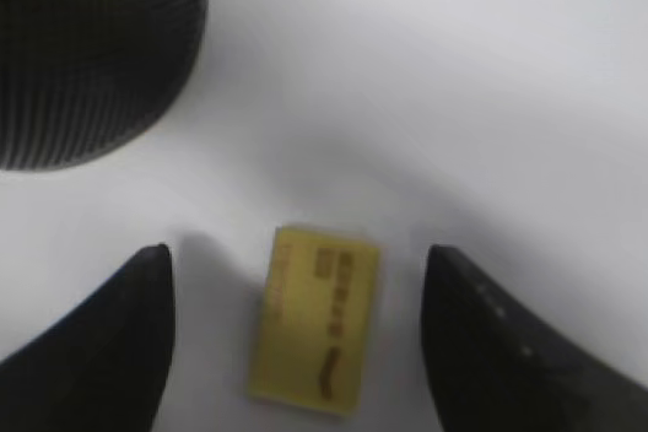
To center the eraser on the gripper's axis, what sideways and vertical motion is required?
right 4 millimetres, down 4 millimetres
